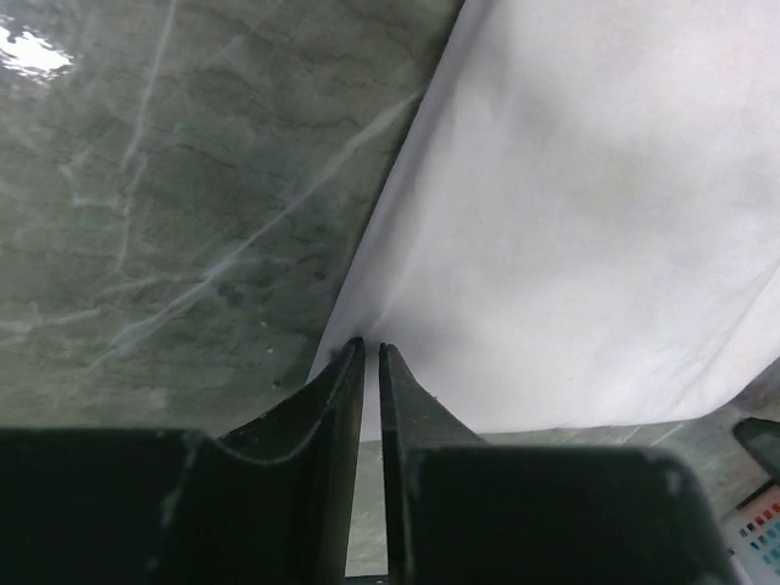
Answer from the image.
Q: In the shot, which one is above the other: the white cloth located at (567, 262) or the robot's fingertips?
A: the white cloth located at (567, 262)
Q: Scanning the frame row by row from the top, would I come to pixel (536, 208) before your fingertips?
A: yes
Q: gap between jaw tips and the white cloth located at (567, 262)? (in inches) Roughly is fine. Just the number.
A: 3
